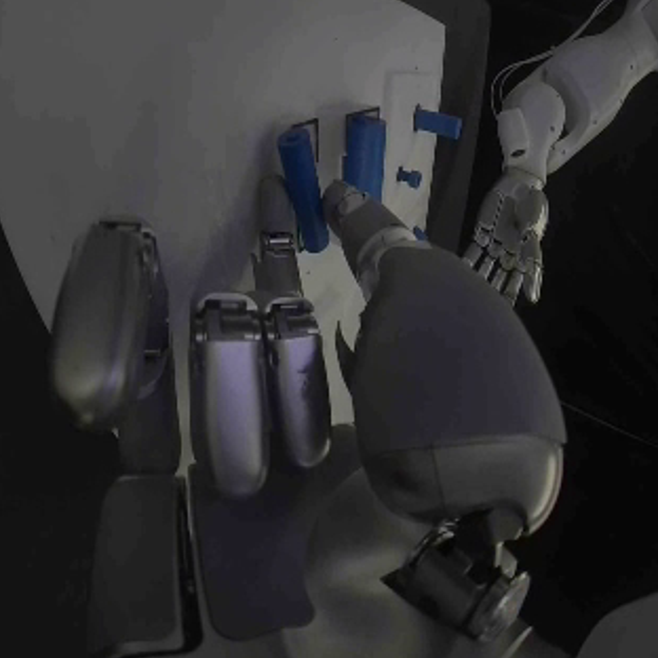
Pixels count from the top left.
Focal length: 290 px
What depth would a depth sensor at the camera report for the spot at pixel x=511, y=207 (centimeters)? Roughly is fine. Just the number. 31
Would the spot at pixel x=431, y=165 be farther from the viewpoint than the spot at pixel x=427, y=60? Yep
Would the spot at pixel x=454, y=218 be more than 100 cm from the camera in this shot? Nope
